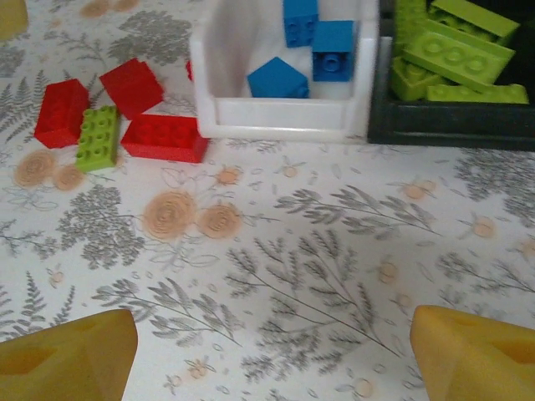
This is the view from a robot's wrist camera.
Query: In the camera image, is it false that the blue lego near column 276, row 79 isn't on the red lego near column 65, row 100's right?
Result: Yes
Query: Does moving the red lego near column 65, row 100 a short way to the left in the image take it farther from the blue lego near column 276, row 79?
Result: Yes
